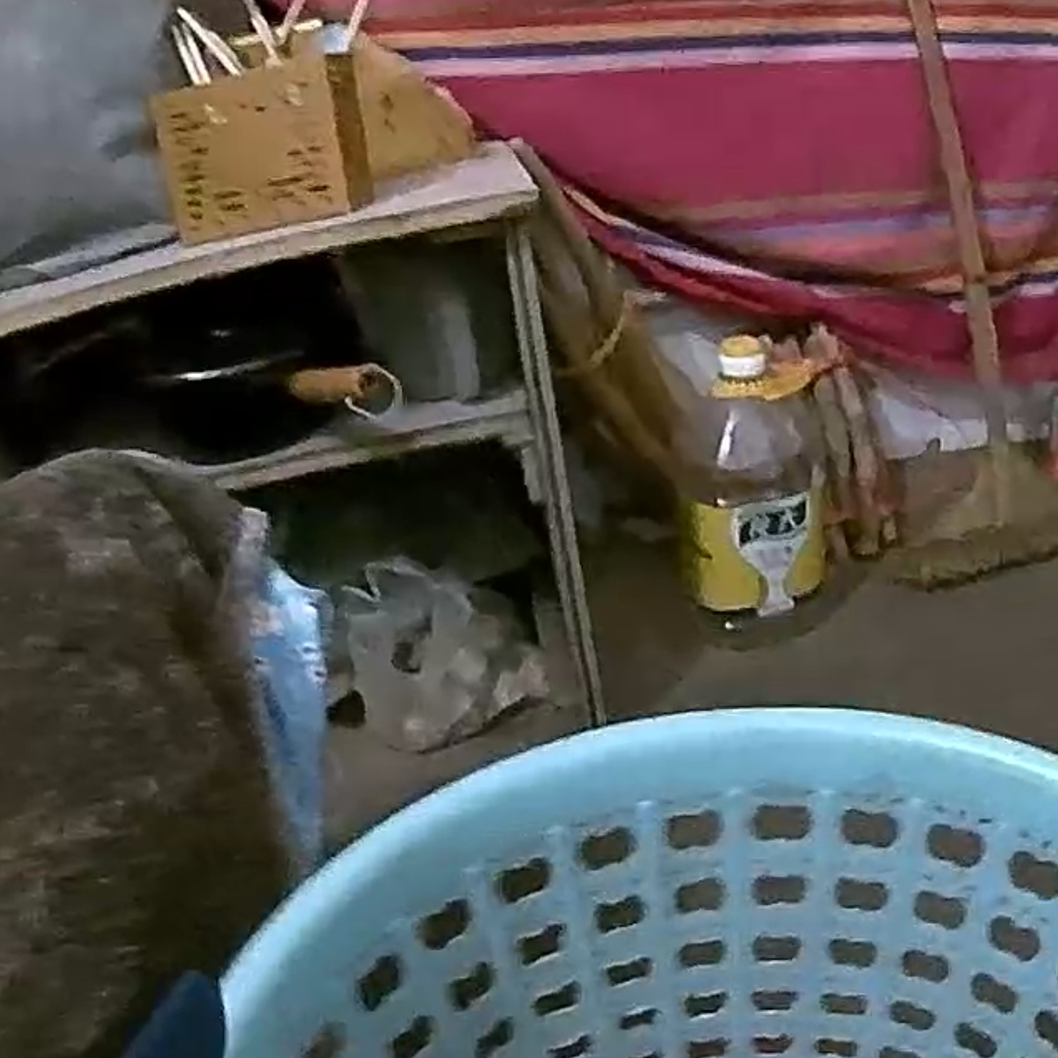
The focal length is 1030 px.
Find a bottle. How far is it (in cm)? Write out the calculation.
Position in the image: (748, 538)
Edges: (754, 336), (754, 636)
Span in pixels = 636 − 336 = 300 px
Physical span ≈ 33.8 cm
Distance from the camera = focal length × physical span ÷ span in pixels = 1030 × 33.8 ÷ 300 = 116.0 cm
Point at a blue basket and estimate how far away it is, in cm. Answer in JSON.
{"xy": [748, 929], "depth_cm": 28.8}
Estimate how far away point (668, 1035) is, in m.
0.306
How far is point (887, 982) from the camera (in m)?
0.290
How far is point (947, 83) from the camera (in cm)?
108.4
